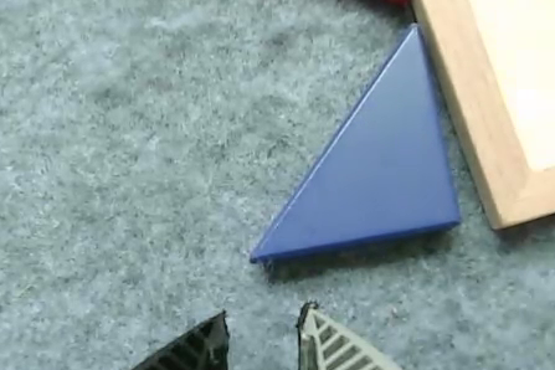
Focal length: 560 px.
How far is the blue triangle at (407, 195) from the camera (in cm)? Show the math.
Real span ≈ 3.2 cm
Opposite edges: (331, 141), (451, 226)
Apparent span = √((451 − 331)² + (226 − 141)²) = 147 px
Depth = focal length × real span / apparent span = 560 × 3.2 / 147 = 12.2 cm
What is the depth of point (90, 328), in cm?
14.3
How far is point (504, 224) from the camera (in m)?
0.122
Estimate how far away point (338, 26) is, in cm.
13.9
